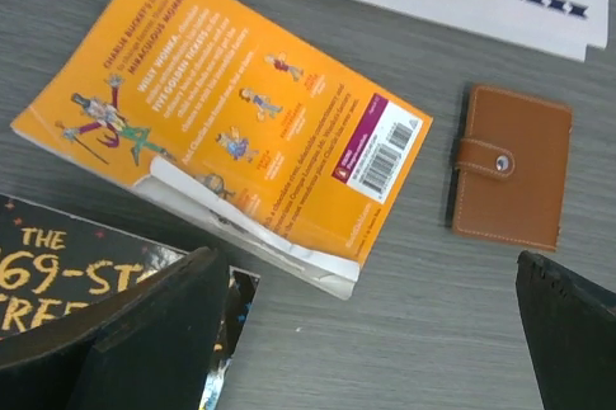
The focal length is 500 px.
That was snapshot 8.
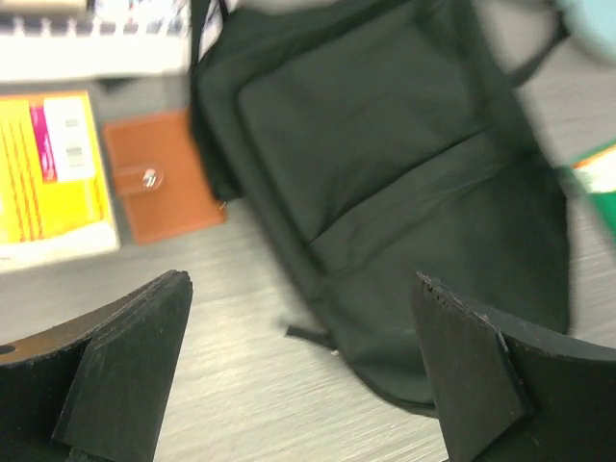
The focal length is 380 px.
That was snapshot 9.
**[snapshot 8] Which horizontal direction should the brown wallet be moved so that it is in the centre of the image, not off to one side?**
left

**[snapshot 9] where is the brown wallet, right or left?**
left

